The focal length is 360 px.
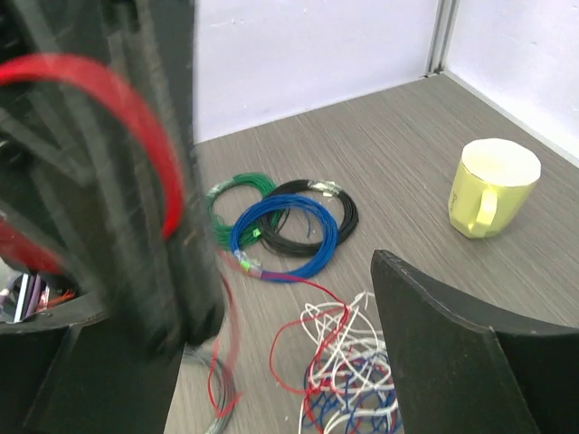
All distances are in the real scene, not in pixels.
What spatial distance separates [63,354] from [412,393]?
0.089 metres

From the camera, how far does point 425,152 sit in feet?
1.937

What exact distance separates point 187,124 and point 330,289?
38.8 cm

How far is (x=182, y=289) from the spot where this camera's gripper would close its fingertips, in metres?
0.078

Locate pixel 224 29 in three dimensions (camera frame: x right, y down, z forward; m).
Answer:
(-0.115, -0.327, 0.614)

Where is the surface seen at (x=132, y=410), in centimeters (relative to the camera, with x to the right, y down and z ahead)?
(-4.0, 4.9, 8.8)

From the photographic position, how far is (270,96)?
730 millimetres

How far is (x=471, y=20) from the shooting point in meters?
0.681

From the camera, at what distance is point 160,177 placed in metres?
0.070

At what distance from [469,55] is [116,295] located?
0.827 meters

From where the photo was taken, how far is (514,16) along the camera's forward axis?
0.595 metres

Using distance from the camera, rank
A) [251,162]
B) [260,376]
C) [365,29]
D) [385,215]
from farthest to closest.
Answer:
1. [365,29]
2. [251,162]
3. [385,215]
4. [260,376]

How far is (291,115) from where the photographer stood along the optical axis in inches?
30.16

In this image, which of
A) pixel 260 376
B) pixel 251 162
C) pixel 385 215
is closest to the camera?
pixel 260 376

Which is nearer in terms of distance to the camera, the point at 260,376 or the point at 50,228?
the point at 50,228

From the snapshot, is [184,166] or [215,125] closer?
[184,166]

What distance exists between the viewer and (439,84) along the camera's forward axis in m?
0.723

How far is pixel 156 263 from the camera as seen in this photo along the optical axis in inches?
2.74

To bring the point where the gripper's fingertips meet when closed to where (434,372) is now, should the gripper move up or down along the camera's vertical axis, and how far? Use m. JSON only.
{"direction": "down", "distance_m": 0.020}

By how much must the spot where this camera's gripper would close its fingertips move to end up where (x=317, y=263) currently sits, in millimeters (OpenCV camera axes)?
(37, 42, 304)

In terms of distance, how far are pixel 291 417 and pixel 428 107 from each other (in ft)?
1.916

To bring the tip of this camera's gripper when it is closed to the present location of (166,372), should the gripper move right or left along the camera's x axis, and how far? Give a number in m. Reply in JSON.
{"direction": "left", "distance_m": 0.037}

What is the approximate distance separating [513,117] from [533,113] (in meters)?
0.030

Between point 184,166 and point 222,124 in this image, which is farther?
point 222,124

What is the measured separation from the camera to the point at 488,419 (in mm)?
68

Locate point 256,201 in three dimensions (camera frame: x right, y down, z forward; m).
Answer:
(-0.054, -0.024, 0.554)

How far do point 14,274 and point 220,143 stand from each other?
0.384m
